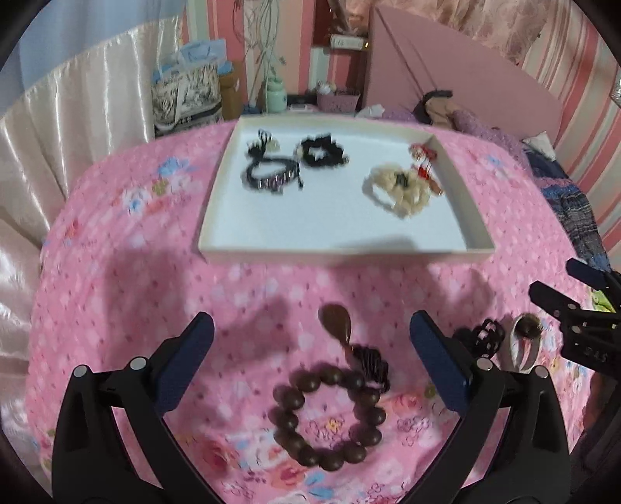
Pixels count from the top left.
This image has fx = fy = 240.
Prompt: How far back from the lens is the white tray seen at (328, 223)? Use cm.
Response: It's roughly 26.5 centimetres from the lens.

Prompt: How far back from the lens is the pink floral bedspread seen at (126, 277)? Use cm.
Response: It's roughly 20.4 centimetres from the lens.

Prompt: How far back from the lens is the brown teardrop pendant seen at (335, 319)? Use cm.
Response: It's roughly 20.3 centimetres from the lens.

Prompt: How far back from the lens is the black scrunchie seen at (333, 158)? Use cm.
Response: It's roughly 30.4 centimetres from the lens.

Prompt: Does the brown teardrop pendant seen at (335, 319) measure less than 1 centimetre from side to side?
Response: No

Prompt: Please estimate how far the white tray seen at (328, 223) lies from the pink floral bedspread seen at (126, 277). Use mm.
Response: Close to 238 millimetres.

